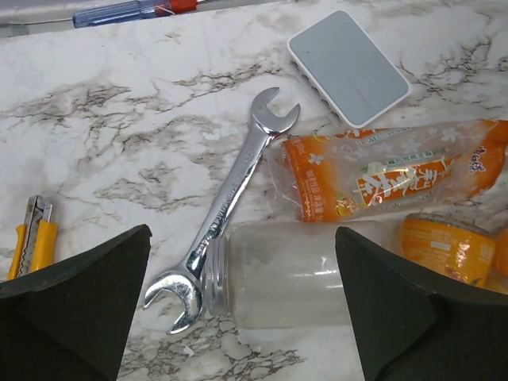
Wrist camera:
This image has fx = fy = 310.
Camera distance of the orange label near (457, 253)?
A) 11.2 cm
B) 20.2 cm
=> B
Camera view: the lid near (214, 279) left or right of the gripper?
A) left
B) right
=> A
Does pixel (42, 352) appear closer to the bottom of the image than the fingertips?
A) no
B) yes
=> B
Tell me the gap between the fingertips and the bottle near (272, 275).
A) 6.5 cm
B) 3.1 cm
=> A
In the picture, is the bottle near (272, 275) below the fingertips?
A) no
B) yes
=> B
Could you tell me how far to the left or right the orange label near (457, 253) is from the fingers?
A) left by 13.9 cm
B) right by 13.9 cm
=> B
